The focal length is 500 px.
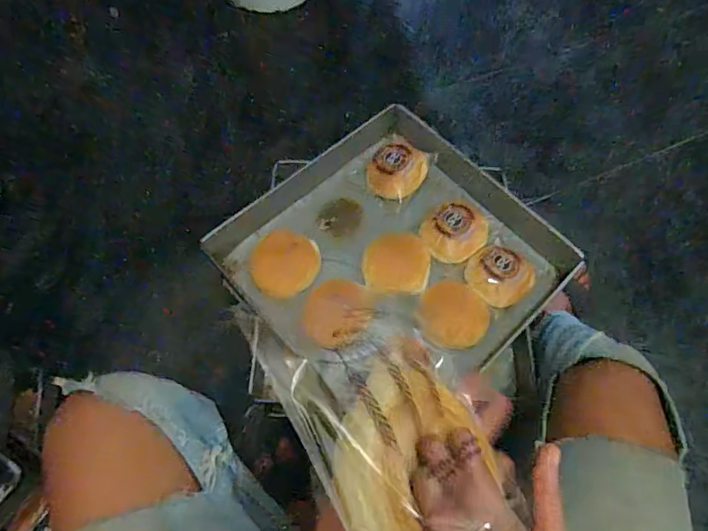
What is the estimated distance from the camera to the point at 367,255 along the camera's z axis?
80.8 cm

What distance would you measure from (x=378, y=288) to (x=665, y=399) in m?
0.408

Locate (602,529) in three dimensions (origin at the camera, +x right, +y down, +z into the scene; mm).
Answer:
(214, 226, 414)

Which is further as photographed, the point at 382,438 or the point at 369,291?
the point at 369,291

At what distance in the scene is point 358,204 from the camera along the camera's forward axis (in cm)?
85.1

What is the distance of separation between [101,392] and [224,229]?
1.211 ft

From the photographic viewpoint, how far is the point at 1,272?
0.731 m

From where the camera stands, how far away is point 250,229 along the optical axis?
823 mm

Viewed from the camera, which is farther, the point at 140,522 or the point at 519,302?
the point at 519,302

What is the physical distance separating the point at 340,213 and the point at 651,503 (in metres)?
0.596

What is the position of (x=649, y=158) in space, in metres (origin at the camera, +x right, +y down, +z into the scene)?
(0.670, -0.242, 1.087)

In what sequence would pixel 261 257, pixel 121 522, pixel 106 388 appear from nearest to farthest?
pixel 121 522 → pixel 106 388 → pixel 261 257

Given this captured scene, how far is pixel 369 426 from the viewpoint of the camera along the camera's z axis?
0.216m

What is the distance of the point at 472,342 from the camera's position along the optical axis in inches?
28.35

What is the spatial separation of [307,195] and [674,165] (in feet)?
2.795

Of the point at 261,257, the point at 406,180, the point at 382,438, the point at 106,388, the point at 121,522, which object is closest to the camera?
the point at 382,438

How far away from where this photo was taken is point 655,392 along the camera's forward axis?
1.616 ft

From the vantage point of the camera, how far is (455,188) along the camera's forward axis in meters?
0.911

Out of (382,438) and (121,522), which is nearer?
(382,438)

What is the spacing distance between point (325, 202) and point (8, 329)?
488 mm

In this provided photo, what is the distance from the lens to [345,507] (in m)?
0.204

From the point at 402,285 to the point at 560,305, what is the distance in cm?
37.3

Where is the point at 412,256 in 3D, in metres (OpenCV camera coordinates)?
(0.094, -0.014, 0.796)
